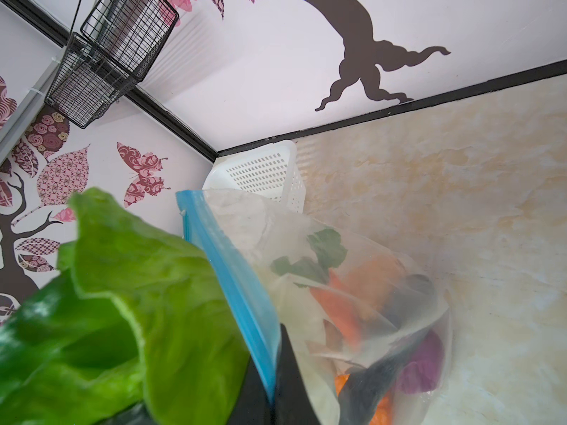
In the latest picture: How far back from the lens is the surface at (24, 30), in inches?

19.5

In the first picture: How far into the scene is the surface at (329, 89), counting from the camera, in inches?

19.7

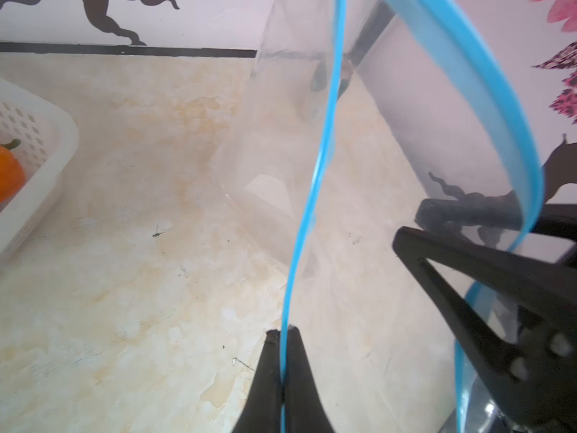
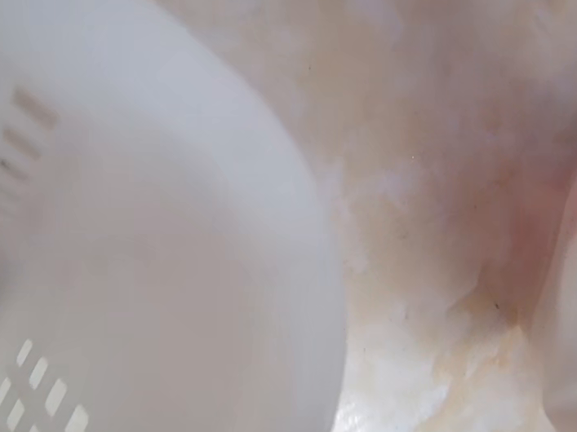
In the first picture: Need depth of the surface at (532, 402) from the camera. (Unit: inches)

9.2

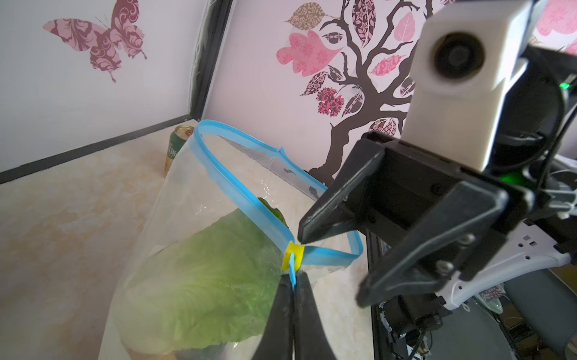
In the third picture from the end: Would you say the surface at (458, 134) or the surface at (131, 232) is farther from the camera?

surface at (458, 134)

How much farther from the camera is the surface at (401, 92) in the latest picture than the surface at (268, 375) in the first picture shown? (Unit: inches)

19.1

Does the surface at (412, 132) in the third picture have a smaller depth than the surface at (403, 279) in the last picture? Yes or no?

no

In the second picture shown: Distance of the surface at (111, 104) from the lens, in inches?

13.5

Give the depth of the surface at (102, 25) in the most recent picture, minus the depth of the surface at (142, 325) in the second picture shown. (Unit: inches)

4.1

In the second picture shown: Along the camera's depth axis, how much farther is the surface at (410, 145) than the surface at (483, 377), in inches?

21.4

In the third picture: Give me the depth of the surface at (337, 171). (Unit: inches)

7.8

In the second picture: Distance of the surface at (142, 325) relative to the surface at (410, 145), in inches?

27.1

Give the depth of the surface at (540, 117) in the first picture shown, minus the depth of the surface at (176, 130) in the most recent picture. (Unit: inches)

-4.3

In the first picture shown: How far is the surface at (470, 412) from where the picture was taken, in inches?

9.9

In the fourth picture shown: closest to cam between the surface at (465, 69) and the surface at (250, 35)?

surface at (465, 69)

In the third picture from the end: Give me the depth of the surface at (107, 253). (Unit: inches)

11.2

